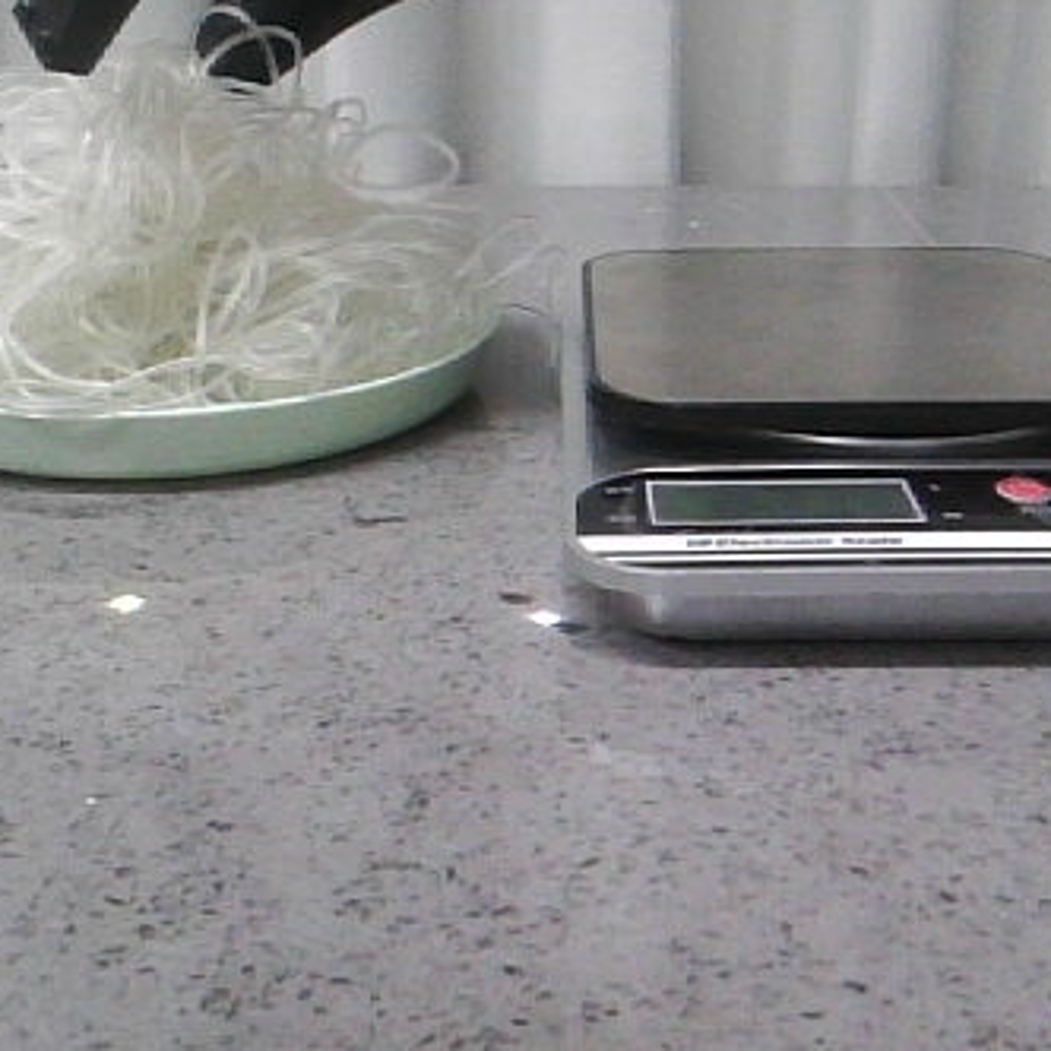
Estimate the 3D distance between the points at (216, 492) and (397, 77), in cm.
43.3
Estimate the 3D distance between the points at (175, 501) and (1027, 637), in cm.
20.2
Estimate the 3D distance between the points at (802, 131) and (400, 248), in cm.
47.8
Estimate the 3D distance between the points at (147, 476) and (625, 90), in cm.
44.5
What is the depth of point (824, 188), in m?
0.82
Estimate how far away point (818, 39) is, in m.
0.80
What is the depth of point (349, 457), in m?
0.40
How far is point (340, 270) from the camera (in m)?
0.39
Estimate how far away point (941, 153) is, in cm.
80.0
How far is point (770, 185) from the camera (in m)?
0.83
